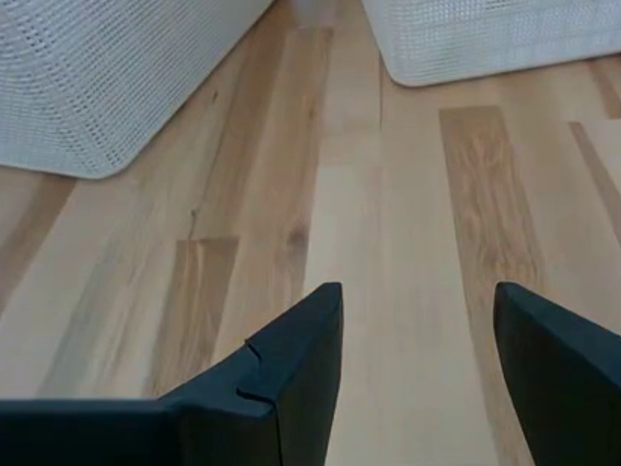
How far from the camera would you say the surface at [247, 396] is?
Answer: It's 6.3 cm away.
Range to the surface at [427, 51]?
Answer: The depth is 34.3 cm.
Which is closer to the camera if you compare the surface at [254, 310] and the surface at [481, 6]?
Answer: The surface at [254, 310] is closest.
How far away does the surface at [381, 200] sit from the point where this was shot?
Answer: It's about 30.1 cm away.
